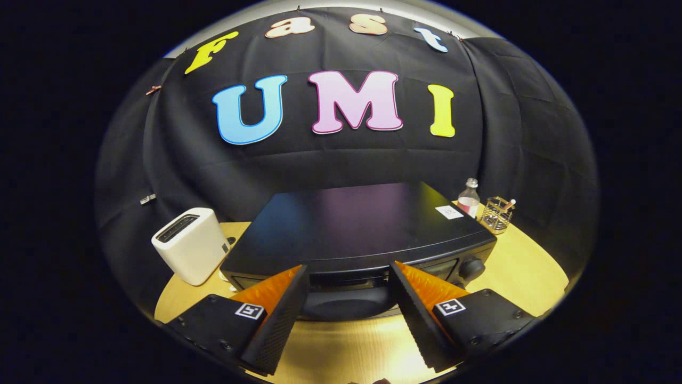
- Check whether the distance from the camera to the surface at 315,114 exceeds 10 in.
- yes
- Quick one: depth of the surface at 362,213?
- Roughly 9.7 in from the viewpoint.
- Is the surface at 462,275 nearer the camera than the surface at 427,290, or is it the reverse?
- The surface at 427,290 is the nearer one.
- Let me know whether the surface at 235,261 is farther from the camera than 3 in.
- yes
